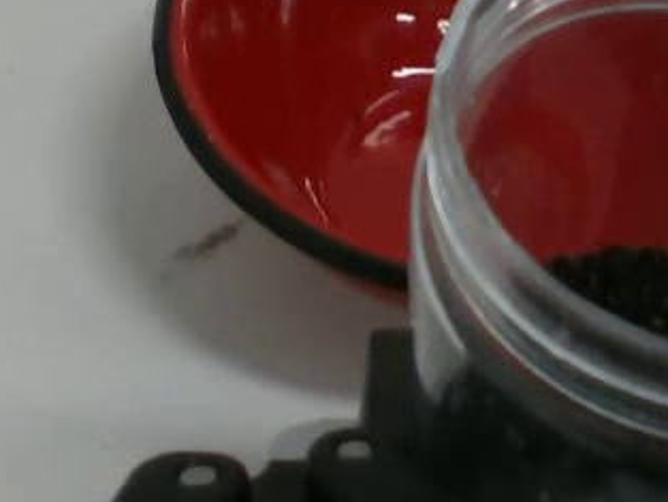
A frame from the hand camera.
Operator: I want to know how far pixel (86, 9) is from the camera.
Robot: 38.5 centimetres
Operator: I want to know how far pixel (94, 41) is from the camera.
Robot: 37.8 centimetres
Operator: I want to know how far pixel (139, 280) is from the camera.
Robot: 32.9 centimetres
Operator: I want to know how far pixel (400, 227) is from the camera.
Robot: 33.9 centimetres
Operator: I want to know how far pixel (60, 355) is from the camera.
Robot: 31.6 centimetres
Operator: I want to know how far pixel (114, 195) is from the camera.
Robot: 34.5 centimetres
